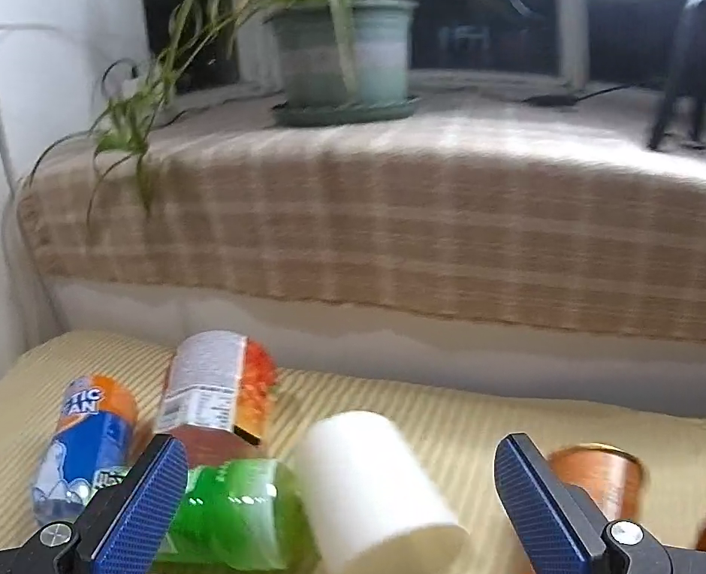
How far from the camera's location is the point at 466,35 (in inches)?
36.80

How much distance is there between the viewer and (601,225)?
28.4cm

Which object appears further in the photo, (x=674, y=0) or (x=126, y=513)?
(x=674, y=0)

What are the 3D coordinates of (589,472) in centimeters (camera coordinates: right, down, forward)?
(12.6, 9.5, 20.7)

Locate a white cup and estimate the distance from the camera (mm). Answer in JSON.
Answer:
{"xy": [375, 513], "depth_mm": 196}

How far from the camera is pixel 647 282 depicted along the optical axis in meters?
0.29

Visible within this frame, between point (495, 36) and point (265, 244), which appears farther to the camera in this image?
point (495, 36)

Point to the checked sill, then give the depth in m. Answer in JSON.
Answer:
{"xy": [456, 220], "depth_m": 0.318}

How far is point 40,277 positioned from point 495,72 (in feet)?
3.25

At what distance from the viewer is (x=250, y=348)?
1.040 feet

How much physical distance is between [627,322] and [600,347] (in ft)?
0.10

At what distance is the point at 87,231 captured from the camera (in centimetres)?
43.8

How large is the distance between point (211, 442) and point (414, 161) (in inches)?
8.81

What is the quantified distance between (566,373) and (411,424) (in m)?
0.14

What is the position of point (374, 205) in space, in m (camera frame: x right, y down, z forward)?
(0.016, -0.059, 0.334)

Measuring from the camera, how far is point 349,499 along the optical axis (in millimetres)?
207

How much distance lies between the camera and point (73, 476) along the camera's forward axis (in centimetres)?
22.9

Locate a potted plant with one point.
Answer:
(342, 47)

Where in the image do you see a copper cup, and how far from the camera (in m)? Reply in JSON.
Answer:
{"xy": [598, 483], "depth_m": 0.200}

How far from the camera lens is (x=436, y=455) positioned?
312 mm

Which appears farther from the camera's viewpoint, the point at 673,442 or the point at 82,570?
the point at 673,442
